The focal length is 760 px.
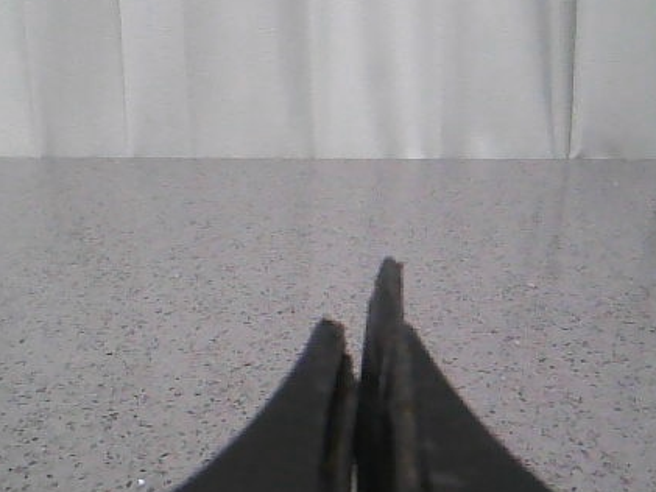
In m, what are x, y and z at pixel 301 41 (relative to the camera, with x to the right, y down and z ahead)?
(-0.026, -0.197, 0.727)

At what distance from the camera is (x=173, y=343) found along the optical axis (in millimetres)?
387

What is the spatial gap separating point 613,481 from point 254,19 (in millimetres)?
564

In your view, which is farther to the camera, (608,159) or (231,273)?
(608,159)

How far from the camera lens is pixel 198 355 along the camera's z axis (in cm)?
37.4

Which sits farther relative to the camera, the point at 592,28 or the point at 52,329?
the point at 592,28

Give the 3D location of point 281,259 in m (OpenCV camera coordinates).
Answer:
(-0.030, 0.008, 0.495)

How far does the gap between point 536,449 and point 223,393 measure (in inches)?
5.26

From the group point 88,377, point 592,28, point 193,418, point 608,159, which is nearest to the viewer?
point 193,418

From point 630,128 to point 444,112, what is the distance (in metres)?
0.186

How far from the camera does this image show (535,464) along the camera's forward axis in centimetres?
28.5

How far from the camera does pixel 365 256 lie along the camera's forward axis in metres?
0.497

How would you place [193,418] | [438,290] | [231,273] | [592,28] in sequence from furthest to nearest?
[592,28]
[231,273]
[438,290]
[193,418]

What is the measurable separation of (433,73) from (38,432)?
0.528m

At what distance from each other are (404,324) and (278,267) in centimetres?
36.7

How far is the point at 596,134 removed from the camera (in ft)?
2.452

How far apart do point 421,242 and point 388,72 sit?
27.0 cm

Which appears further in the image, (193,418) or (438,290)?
(438,290)

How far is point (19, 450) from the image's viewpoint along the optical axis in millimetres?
305

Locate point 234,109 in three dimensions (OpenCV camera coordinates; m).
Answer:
(-0.092, -0.134, 0.752)

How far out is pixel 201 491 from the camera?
73 millimetres

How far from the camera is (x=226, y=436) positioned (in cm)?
30.8

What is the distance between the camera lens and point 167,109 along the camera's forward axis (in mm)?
753
